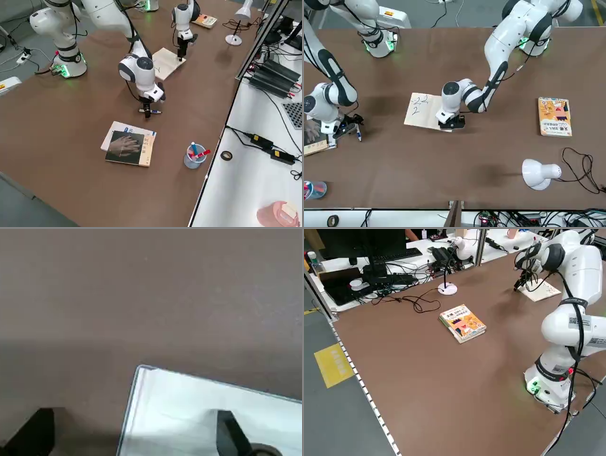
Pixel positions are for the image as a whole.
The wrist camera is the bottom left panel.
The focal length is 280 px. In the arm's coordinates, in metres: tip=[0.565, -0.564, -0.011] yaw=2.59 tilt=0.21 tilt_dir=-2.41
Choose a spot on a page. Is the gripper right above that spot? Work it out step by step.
Page: at (179, 419)
Where the gripper would land: (136, 413)
Error right in the picture ≈ 0.022 m
Error up in the picture ≈ 0.001 m
Picture right, in the arm's axes = (cos(yaw), sin(yaw)) = (cos(2.59), sin(2.59)) = (-0.852, 0.524)
Picture up, in the arm's axes = (-sin(yaw), cos(yaw)) = (-0.524, -0.852)
Move = error right · picture right + error up · picture up = 0.022 · (-0.852, 0.524) + 0.001 · (-0.524, -0.852) = (-0.019, 0.011) m
New position = tip + move = (0.565, -0.564) + (-0.019, 0.011) = (0.546, -0.553) m
Length of the move = √((-0.019)² + 0.011²) = 0.022 m
Lined up (within 0.02 m)? 0.022 ≥ 0.02, so no
